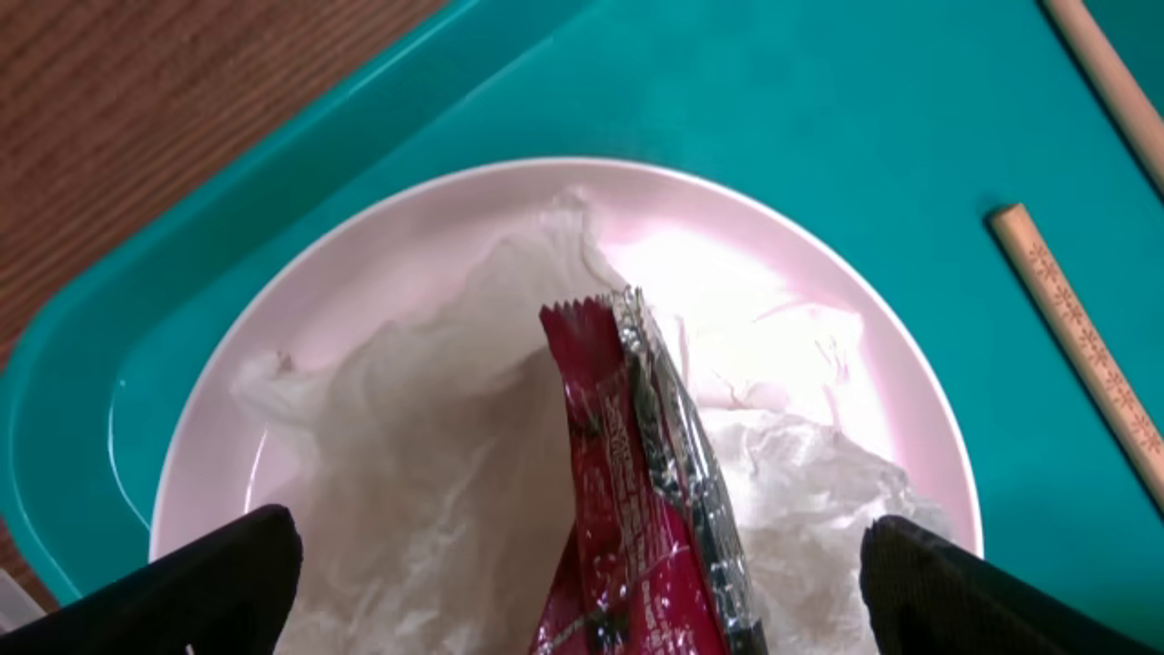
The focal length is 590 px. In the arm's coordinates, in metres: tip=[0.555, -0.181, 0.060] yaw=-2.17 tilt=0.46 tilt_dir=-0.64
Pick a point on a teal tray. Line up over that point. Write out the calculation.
Teal tray: pixel (886, 115)
Spot straight below the gripper: (576, 531)
Error right in the image ≈ 0.081 m
Error up in the image ≈ 0.090 m
Image right, in the arm's axes = (cos(yaw), sin(yaw)) = (cos(-2.17), sin(-2.17)) = (-0.564, -0.826)
Image up, in the arm's axes = (-sin(yaw), cos(yaw)) = (0.826, -0.564)
Move = error right * image right + error up * image up = 0.081 * (-0.564, -0.826) + 0.090 * (0.826, -0.564) = (0.029, -0.118) m
New position = tip + move = (0.555, -0.181) + (0.029, -0.118) = (0.584, -0.299) m
Length of the move = sqrt(0.029^2 + (-0.118)^2) = 0.122 m
Lined up to begin with (within 0.02 m)? 0.122 >= 0.02, so no
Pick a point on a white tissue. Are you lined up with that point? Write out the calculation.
White tissue: pixel (422, 426)
Spot straight below the gripper: (576, 531)
Error right in the image ≈ -0.035 m
Error up in the image ≈ 0.011 m
Image right, in the arm's axes = (cos(yaw), sin(yaw)) = (cos(-2.17), sin(-2.17)) = (-0.564, -0.826)
Image up, in the arm's axes = (-sin(yaw), cos(yaw)) = (0.826, -0.564)
Move = error right * image right + error up * image up = -0.035 * (-0.564, -0.826) + 0.011 * (0.826, -0.564) = (0.029, 0.023) m
New position = tip + move = (0.555, -0.181) + (0.029, 0.023) = (0.584, -0.158) m
Length of the move = sqrt(0.029^2 + 0.023^2) = 0.037 m
Lined up (within 0.02 m)? 0.037 >= 0.02, so no
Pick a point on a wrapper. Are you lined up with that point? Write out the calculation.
Wrapper: pixel (661, 554)
Spot straight below the gripper: (576, 531)
Error right in the image ≈ 0.014 m
Error up in the image ≈ -0.003 m
Image right, in the arm's axes = (cos(yaw), sin(yaw)) = (cos(-2.17), sin(-2.17)) = (-0.564, -0.826)
Image up, in the arm's axes = (-sin(yaw), cos(yaw)) = (0.826, -0.564)
Move = error right * image right + error up * image up = 0.014 * (-0.564, -0.826) + (-0.003) * (0.826, -0.564) = (-0.010, -0.010) m
New position = tip + move = (0.555, -0.181) + (-0.010, -0.010) = (0.545, -0.191) m
Length of the move = sqrt((-0.010)^2 + (-0.010)^2) = 0.014 m
Lined up (within 0.02 m)? 0.014 < 0.02, so yes
